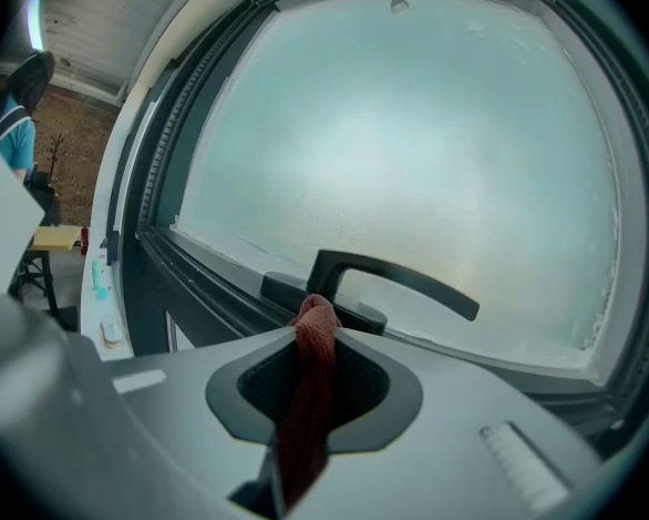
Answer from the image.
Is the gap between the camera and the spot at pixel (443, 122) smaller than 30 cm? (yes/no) yes
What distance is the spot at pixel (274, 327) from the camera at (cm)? Roughly 12.5 cm from the viewpoint.
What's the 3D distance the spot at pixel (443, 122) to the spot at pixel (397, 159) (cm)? I get 6.8 cm.
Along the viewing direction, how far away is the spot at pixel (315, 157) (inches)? 6.7 in.
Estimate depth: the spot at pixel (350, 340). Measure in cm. It's 8.5 cm away.
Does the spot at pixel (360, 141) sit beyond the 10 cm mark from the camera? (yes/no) yes
